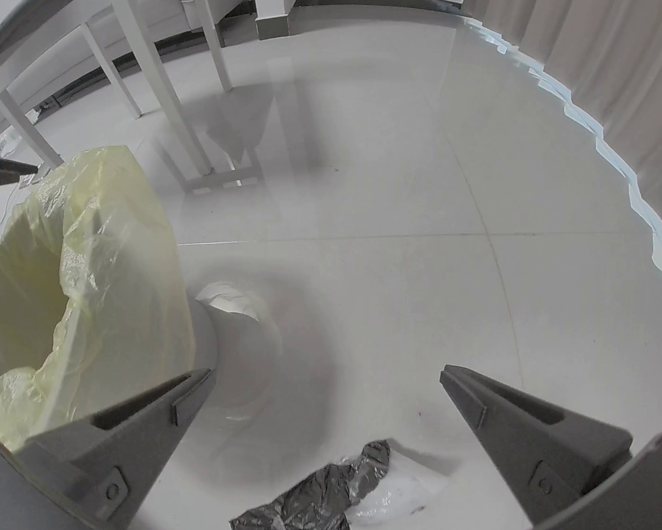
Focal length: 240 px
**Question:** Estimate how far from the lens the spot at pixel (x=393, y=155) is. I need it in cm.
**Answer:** 45.9

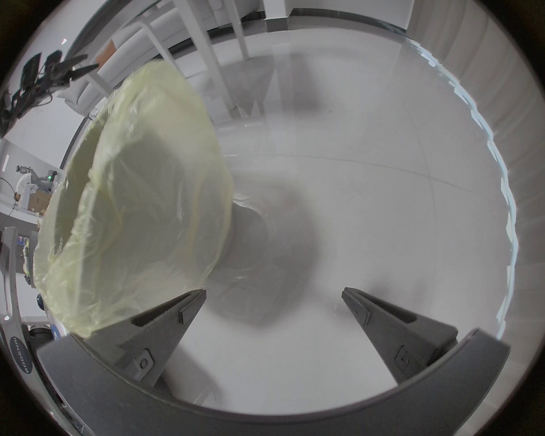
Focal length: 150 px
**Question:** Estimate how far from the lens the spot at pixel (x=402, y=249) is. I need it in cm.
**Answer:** 22.6

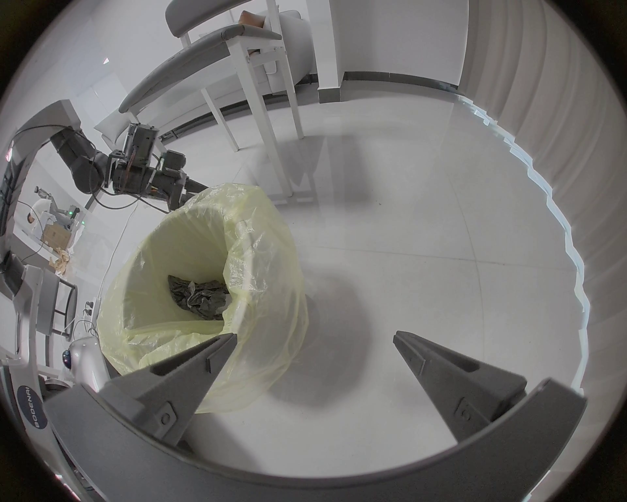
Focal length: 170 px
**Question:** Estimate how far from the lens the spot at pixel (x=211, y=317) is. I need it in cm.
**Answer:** 26.2

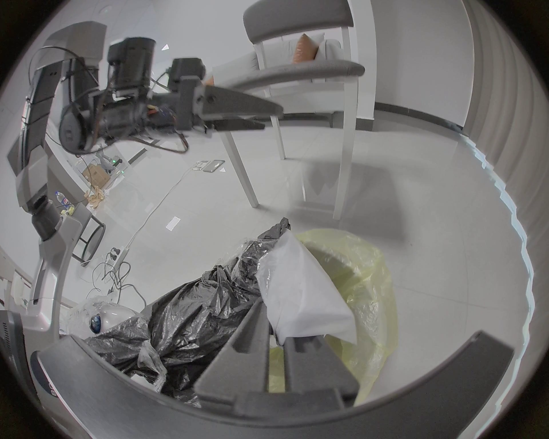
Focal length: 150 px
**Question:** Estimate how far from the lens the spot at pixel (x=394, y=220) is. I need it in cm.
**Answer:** 44.1

